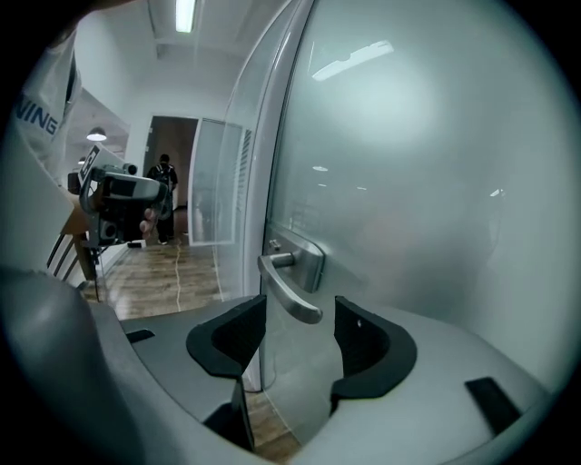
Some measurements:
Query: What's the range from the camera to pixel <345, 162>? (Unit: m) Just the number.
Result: 0.140
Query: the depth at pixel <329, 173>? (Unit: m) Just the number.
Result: 0.158
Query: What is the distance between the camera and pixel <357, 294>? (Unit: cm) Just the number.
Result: 12.8
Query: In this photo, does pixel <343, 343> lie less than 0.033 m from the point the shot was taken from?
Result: No.
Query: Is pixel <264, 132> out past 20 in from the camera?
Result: No.
